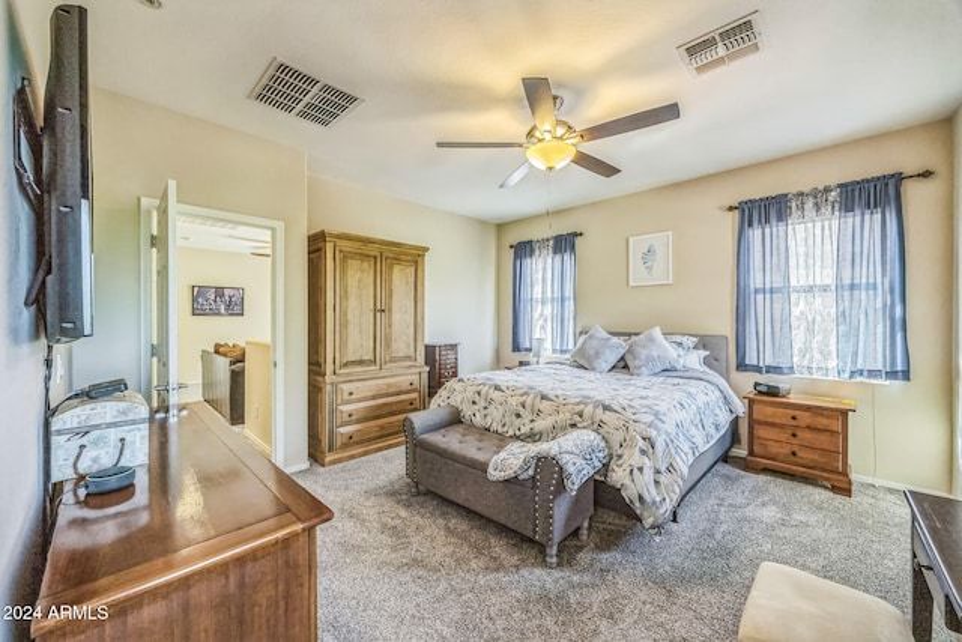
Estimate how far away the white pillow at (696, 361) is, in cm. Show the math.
Opposite edges: (682, 366), (709, 352)
Real size ≈ 29.6 cm
Apparent size = √((709 − 682)² + (366 − 352)²) = 30 px
Focal length ≈ 390 px
Depth = focal length × real size ÷ apparent size = 390 × 29.6 ÷ 30 = 384.8 cm
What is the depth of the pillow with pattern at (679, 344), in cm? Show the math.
Opposite edges: (665, 338), (698, 339)
Real size ≈ 33.9 cm
Apparent size = √((698 − 665)² + (339 − 338)²) = 33 px
Depth = focal length × real size ÷ apparent size = 390 × 33.9 ÷ 33 = 400.6 cm
